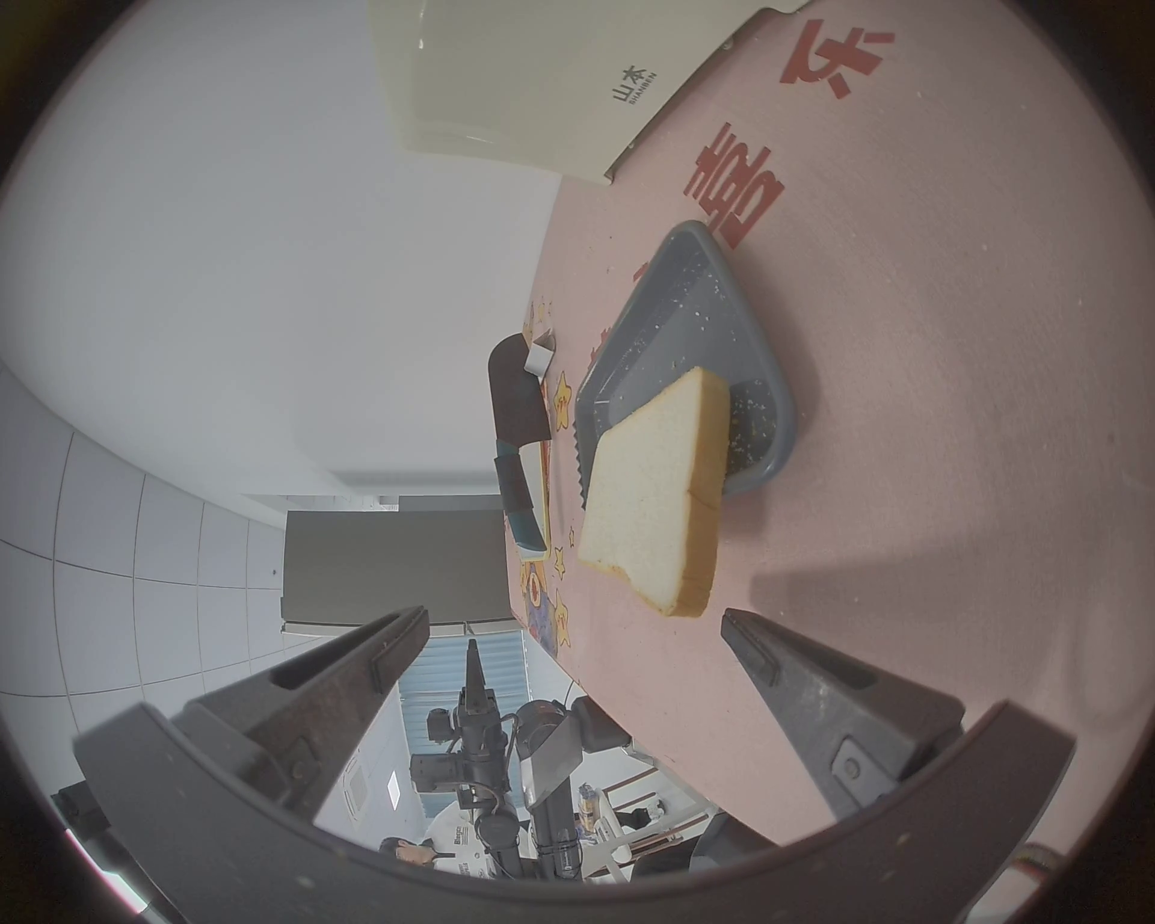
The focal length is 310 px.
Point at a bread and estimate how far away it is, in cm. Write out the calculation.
Location: (659, 467)
Opposite edges: (640, 595), (674, 382)
Size in pixels = √((674 − 640)² + (595 − 382)²) = 216 px
Actual size ≈ 7.9 cm
Depth = focal length × actual size ÷ size in pixels = 310 × 7.9 ÷ 216 = 11.3 cm
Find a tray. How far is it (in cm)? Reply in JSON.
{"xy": [687, 316], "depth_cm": 12.4}
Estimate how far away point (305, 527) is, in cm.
102.1
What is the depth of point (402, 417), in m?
0.884
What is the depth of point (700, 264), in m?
0.111
